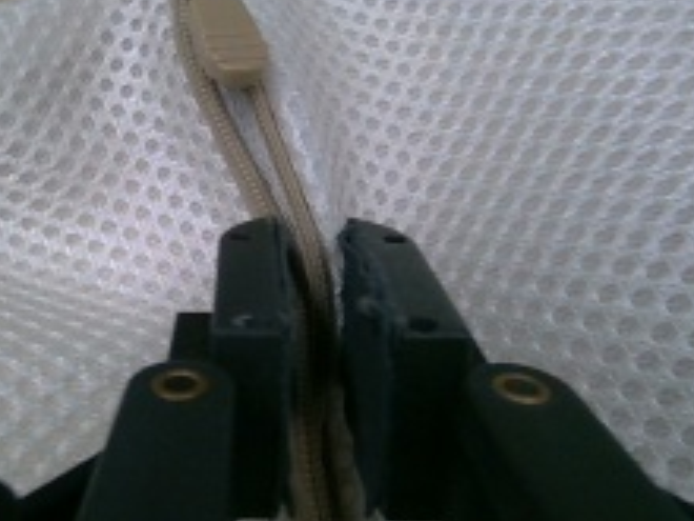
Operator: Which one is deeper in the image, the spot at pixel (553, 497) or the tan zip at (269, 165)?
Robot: the tan zip at (269, 165)
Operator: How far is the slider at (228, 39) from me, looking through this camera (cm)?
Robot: 9.5 centimeters
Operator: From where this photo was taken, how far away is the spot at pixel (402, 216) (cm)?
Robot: 10.3 centimeters
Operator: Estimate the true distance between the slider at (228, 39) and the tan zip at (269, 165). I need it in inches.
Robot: 0.7 inches
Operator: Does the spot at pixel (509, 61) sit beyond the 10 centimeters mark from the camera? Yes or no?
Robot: yes
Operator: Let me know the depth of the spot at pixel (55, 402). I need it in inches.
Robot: 3.3 inches
